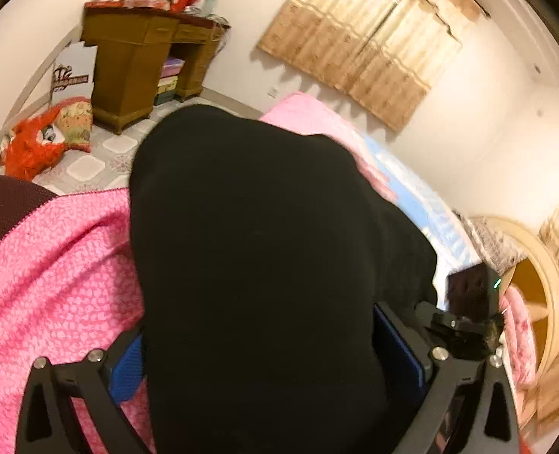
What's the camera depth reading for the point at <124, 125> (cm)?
103.4 cm

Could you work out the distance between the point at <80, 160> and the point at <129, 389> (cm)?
124.6 cm

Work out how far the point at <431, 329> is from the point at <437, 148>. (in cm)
230.4 cm

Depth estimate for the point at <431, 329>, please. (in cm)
13.9 cm

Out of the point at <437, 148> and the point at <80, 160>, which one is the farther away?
The point at <437, 148>

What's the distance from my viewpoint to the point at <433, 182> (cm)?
198.1 cm

